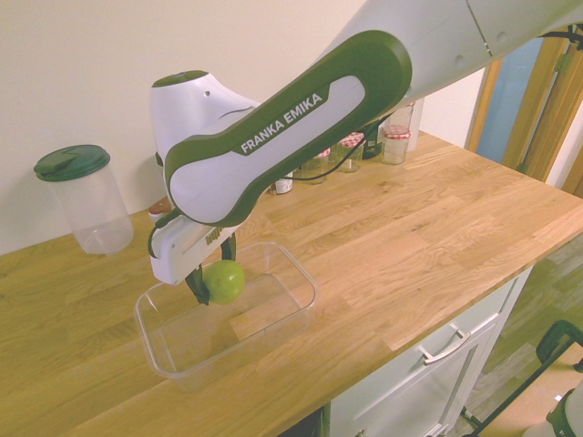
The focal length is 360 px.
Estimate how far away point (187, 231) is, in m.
0.472
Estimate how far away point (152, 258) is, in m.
0.465
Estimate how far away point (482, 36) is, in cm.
25.9
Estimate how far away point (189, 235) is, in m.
0.479
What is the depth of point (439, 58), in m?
0.266
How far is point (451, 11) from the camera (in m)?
0.251
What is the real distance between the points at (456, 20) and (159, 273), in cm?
42.1
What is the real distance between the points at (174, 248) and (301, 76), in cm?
28.1
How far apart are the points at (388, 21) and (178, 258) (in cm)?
36.1
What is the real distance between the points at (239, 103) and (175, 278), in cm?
24.0
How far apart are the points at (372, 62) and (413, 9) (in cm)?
4.8
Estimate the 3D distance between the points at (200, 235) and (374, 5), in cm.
35.5
